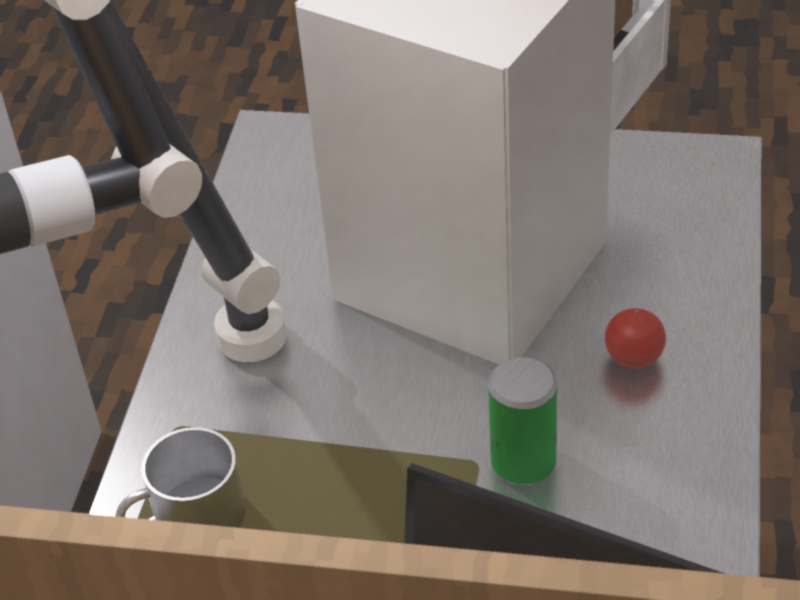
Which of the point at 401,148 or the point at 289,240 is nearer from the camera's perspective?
the point at 401,148

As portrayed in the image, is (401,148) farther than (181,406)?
No

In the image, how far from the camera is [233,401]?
5.523ft

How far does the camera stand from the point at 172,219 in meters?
2.94

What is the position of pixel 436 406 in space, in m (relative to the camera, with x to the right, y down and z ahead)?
(0.038, 0.111, 1.661)

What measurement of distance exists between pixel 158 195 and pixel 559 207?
1.474ft

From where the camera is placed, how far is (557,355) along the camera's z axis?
1701mm

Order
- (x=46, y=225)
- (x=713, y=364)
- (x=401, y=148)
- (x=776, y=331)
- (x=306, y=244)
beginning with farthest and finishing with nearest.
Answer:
(x=776, y=331) → (x=306, y=244) → (x=713, y=364) → (x=401, y=148) → (x=46, y=225)

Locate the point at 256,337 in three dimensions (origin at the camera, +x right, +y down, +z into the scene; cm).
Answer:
(-15.3, 4.0, 170.0)

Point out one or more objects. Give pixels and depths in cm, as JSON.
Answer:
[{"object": "mug", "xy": [191, 475], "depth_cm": 160.1}]

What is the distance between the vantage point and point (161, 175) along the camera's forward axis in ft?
4.60

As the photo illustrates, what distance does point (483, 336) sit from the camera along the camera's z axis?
1.68 m

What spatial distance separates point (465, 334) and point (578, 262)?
0.17 meters

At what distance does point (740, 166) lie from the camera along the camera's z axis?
6.241ft

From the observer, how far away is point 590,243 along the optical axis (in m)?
1.78

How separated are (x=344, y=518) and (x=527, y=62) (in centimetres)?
47.6

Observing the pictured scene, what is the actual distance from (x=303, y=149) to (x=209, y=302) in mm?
280

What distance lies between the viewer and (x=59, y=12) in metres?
1.33
